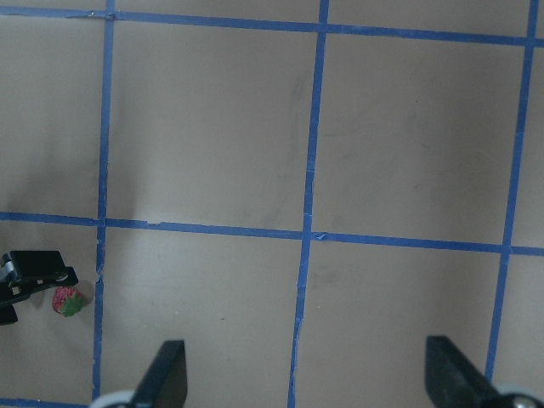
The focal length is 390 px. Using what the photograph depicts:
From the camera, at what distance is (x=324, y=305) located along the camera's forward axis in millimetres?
475

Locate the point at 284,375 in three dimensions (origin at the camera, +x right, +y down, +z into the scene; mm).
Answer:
(14, 209, 485)

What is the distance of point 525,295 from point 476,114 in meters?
0.224

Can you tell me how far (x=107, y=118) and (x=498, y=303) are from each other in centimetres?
51.1

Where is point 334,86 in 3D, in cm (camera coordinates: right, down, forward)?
(7.0, -13.5, 44.9)

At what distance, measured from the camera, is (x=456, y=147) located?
0.454m

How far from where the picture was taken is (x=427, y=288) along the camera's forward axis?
1.547ft

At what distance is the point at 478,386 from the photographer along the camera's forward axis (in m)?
0.111

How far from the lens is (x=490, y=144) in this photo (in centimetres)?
45.3

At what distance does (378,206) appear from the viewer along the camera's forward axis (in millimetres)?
462

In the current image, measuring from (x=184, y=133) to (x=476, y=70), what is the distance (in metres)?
0.340

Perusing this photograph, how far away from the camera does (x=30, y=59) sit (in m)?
0.449

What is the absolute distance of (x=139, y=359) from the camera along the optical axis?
1.590 ft

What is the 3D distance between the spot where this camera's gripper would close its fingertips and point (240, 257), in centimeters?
31.4

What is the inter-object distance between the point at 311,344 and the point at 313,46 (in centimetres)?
35.0

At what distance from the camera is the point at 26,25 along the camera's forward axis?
0.446 meters

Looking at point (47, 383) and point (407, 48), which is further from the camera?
point (47, 383)

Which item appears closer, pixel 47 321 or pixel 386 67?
pixel 386 67

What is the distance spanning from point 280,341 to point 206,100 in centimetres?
29.9

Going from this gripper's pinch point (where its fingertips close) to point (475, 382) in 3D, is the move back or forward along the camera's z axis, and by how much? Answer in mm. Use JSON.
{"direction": "back", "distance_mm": 48}

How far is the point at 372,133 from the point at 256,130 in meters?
0.134

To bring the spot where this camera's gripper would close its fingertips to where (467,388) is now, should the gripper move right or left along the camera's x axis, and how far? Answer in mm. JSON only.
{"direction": "right", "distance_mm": 44}

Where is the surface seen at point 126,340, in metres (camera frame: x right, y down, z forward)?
(-0.180, 0.165, 0.482)

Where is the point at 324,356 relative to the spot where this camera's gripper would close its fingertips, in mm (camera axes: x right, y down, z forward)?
(50, 127, 321)
